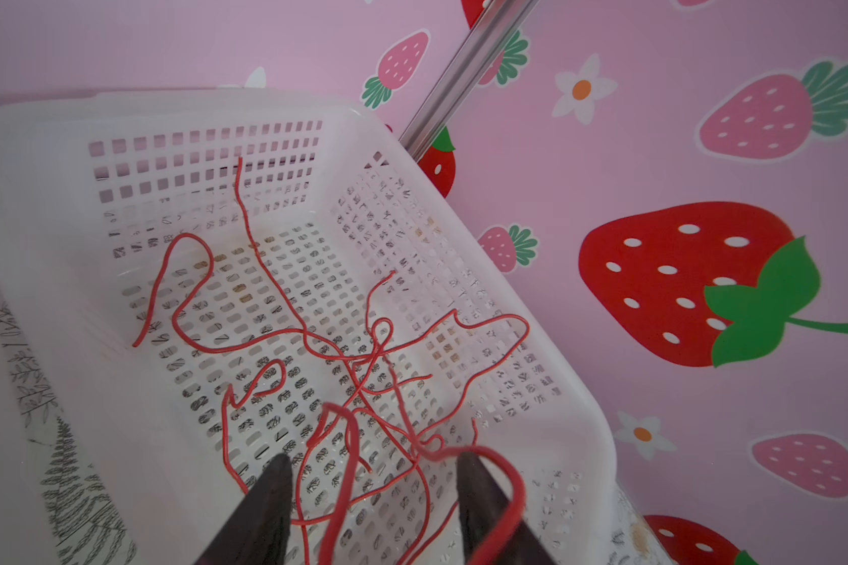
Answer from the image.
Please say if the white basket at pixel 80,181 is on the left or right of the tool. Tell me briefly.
left
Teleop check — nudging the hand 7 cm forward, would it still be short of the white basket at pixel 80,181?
Yes
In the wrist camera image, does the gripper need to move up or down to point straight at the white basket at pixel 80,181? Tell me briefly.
Up from the camera's view.
